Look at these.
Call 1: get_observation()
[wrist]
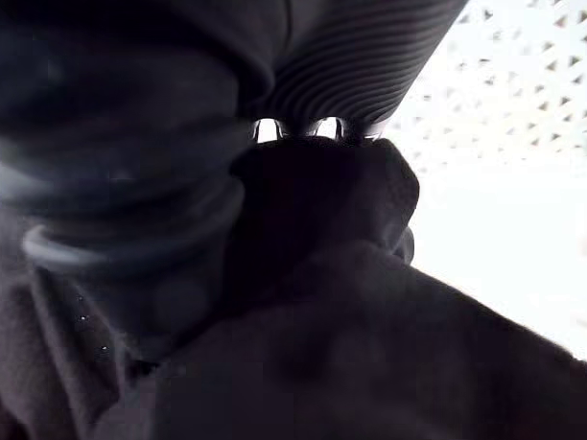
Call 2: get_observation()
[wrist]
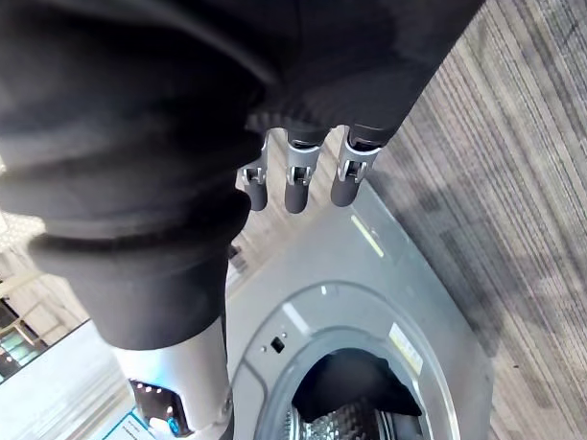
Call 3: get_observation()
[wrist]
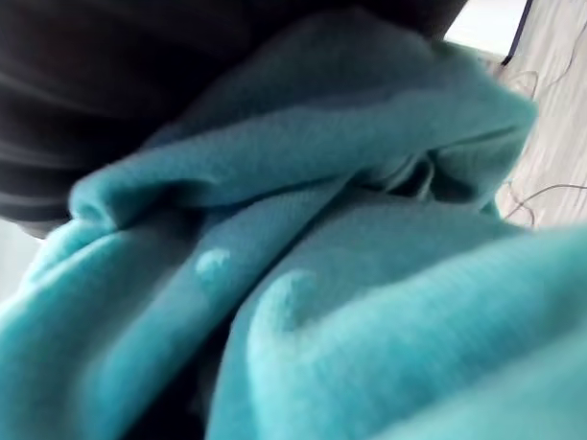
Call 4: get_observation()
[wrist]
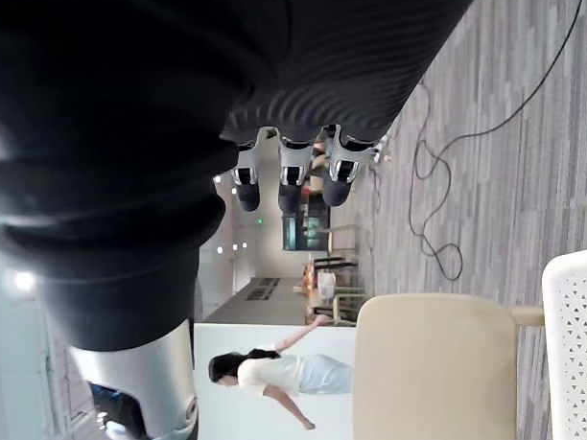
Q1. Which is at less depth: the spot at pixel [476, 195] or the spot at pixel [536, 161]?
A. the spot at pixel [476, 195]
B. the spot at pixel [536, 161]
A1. B

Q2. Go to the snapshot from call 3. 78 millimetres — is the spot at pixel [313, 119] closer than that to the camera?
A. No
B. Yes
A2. B

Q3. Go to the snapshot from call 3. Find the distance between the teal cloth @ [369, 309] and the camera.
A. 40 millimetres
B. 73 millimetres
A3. A

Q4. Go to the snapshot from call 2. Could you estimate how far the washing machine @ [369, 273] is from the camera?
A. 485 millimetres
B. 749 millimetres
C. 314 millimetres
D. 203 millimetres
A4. A

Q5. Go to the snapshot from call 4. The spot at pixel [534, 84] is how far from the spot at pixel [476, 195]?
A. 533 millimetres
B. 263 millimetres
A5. A

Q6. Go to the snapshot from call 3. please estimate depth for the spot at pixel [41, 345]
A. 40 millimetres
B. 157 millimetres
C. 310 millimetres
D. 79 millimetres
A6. A

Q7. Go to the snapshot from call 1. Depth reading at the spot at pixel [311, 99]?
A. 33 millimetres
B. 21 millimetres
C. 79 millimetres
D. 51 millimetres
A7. C

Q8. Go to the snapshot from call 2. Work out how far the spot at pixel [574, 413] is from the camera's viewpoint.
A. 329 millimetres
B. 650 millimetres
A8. B

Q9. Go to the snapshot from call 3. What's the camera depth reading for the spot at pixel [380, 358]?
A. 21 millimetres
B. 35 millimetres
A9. B

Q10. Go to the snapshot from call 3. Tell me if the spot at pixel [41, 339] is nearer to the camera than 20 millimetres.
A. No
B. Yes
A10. A

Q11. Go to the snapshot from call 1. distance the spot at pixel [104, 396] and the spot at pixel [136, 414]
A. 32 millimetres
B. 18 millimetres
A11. B

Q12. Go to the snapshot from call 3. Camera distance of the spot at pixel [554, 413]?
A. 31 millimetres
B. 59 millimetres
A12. A

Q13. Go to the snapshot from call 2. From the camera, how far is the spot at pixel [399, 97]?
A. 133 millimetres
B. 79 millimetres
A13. B

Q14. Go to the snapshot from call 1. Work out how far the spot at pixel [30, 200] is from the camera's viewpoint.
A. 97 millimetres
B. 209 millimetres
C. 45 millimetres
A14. C

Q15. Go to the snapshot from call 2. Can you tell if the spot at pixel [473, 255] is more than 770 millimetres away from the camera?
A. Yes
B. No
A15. B

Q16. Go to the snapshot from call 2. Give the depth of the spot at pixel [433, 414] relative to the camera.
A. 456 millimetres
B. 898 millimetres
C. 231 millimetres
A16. A

